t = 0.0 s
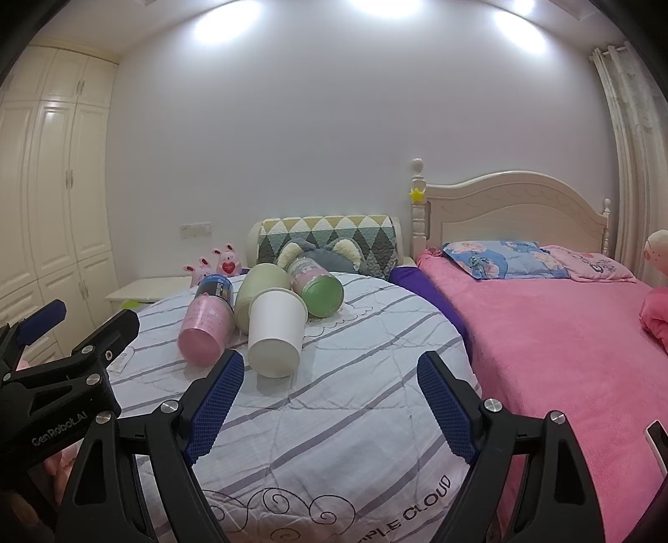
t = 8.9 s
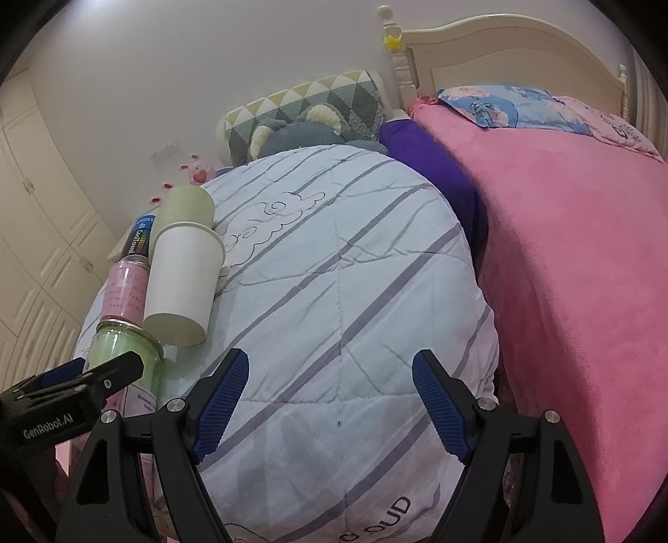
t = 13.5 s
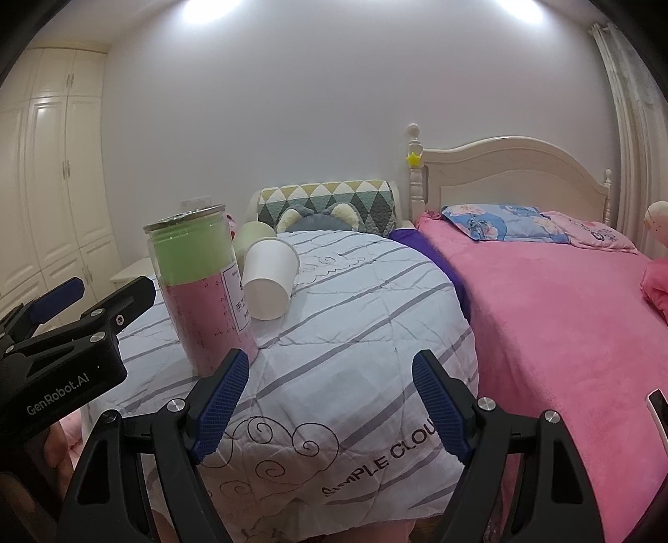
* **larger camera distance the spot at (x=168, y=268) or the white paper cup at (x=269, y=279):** The white paper cup at (x=269, y=279)
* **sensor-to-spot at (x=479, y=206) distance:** 1150 mm
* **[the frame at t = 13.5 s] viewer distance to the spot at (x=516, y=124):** 1050 mm
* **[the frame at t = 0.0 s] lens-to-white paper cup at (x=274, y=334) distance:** 232 mm
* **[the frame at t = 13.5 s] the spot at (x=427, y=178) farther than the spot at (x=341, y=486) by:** 1093 mm
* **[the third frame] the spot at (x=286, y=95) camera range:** 1116 mm
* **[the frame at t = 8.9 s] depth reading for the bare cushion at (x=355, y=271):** 182 mm
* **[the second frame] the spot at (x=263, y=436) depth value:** 116 mm
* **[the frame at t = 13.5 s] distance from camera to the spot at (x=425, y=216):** 1260 mm
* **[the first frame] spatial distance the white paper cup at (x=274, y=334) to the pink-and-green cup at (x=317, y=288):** 134 mm
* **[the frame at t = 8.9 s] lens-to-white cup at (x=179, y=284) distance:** 162 mm
